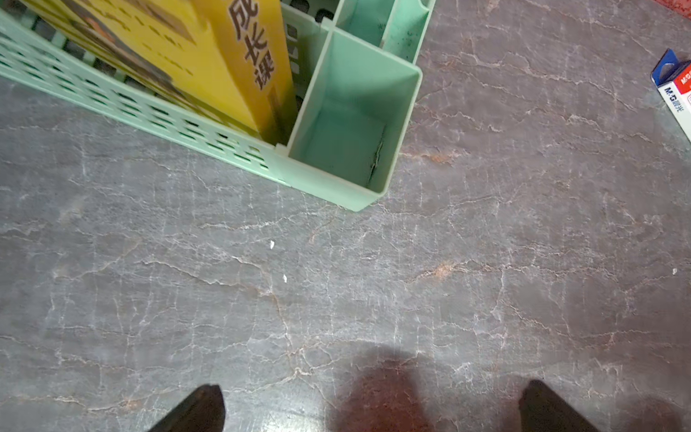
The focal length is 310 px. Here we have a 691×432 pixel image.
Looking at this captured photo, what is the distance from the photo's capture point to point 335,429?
0.849 feet

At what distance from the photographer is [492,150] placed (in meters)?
0.296

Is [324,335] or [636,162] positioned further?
[636,162]

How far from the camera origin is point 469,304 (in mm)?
280

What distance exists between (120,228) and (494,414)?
35.3 cm

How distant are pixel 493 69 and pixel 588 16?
0.446ft

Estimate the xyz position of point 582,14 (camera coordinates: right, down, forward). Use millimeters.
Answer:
(260, -206, 321)

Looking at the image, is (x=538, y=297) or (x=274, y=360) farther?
(x=538, y=297)

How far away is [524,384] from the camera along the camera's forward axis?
0.280 meters

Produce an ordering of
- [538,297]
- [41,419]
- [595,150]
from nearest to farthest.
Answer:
[41,419] → [538,297] → [595,150]

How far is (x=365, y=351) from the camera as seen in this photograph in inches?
10.51

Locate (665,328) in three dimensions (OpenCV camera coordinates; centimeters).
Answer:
(34.5, 11.4, 30.2)

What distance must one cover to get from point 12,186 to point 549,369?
0.475 metres

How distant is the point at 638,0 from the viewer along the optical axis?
0.331 meters

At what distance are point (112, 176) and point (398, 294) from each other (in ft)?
0.814

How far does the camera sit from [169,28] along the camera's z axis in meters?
0.110

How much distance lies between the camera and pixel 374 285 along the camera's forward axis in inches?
10.74

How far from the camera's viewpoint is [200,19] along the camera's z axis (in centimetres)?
9.5

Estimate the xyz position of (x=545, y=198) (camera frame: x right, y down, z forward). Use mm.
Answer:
(204, -16, 298)

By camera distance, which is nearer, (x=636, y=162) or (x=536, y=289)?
(x=536, y=289)

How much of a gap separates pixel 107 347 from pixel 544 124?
0.429 metres

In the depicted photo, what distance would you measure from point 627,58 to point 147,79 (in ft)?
1.532

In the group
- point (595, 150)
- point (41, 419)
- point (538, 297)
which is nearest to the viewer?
point (41, 419)
